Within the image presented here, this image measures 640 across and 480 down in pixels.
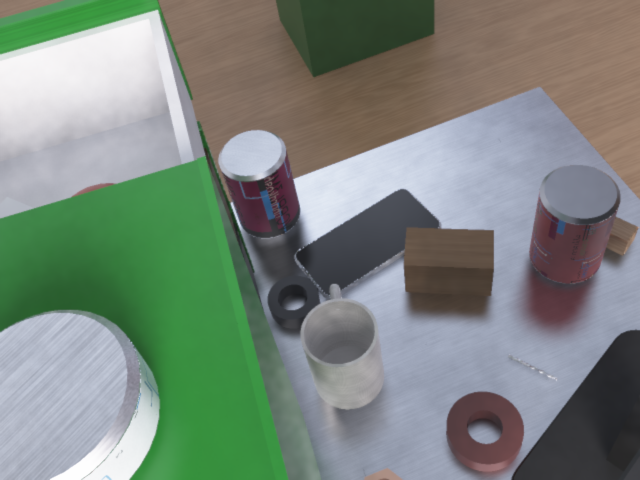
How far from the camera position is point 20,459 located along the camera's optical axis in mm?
283

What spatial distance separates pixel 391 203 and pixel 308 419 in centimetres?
27.2

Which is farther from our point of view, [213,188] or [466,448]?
[466,448]

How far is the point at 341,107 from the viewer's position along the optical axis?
75.87 inches

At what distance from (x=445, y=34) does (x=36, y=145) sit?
162.7 centimetres

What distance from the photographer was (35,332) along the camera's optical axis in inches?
12.49

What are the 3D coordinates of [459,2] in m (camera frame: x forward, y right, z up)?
(2.120, 0.405, 0.689)

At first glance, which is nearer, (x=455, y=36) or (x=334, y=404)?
(x=334, y=404)

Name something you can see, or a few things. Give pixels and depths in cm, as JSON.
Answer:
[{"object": "mug", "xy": [341, 343], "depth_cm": 74.5}, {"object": "block", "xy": [621, 236], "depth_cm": 76.0}]

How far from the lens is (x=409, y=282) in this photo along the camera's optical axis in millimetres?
767

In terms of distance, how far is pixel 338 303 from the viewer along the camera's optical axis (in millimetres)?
684

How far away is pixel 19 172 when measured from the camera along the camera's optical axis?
603 mm

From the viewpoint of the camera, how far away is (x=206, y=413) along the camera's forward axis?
32.2 centimetres

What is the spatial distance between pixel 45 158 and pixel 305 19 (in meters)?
1.353

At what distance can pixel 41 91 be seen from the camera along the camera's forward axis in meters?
0.572

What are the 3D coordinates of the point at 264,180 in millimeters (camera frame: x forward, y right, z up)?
(768, -58, 63)

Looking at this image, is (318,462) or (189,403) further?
(318,462)

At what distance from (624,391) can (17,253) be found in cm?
54.5
